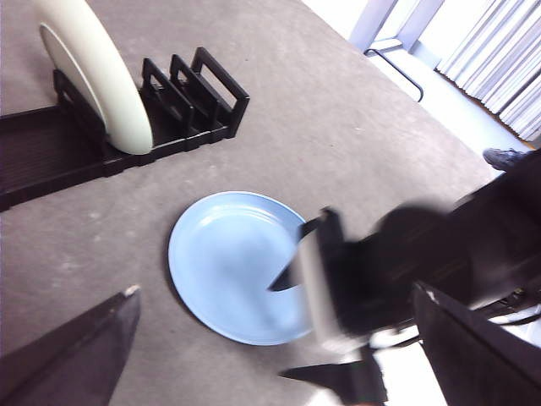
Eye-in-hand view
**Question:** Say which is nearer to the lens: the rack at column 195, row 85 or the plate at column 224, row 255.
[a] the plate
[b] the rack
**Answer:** [a]

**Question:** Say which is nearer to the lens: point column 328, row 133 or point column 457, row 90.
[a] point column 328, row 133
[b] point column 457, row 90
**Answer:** [a]

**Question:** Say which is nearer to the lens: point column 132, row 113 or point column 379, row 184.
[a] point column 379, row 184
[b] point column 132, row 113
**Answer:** [b]

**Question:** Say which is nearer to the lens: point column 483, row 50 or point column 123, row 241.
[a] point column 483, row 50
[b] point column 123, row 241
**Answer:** [b]

